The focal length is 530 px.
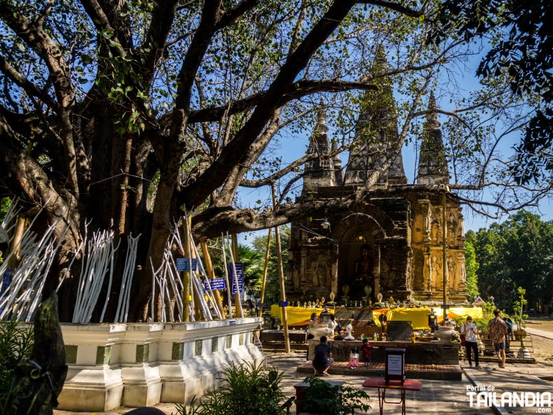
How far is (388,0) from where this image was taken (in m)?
9.98

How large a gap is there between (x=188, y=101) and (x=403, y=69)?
470cm

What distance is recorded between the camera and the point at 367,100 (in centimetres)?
1214

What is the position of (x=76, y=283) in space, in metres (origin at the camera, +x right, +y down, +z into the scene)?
(-3.01, 1.14, 7.98)

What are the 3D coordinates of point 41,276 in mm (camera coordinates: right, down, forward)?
(-3576, 1053, 8055)

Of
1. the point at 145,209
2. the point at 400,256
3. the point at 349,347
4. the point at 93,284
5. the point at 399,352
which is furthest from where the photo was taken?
the point at 400,256

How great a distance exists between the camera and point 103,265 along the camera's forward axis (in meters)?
7.98

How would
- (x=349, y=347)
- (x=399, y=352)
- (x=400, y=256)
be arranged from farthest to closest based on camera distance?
(x=400, y=256)
(x=349, y=347)
(x=399, y=352)

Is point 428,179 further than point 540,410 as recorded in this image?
Yes

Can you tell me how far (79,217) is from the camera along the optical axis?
8.41m

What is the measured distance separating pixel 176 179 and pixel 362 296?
18.8 meters

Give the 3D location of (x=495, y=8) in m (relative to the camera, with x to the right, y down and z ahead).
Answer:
(2.79, -2.54, 6.76)

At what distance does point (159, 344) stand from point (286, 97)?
13.3ft

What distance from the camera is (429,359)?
11.9 metres

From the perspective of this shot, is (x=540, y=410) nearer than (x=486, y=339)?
Yes

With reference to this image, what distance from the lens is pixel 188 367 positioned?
7.45m

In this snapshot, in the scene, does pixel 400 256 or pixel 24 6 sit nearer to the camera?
pixel 24 6

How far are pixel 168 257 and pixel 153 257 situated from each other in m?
0.51

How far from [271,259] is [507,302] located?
3182 centimetres

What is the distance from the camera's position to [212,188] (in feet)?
27.1

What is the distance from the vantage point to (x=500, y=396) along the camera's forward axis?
827 cm

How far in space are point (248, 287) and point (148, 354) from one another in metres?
19.4

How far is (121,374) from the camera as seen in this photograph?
6840mm
